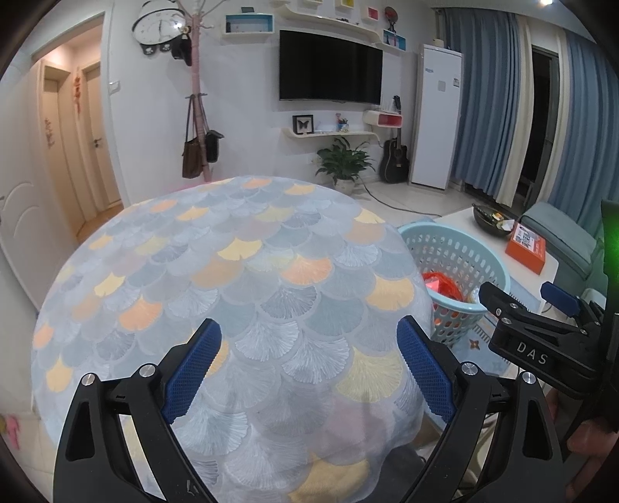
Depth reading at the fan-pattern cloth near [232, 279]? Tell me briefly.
24.4 cm from the camera.
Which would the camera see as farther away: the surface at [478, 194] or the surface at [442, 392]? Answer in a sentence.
I'd go with the surface at [478, 194].
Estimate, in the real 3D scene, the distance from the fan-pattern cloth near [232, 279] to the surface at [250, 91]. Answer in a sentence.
I'd say 173.6 cm.
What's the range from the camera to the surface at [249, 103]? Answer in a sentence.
It's roughly 146.1 cm from the lens.
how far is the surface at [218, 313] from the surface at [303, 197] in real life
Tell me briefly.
Around 25.0 cm.
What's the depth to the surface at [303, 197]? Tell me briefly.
39.2 cm or so.
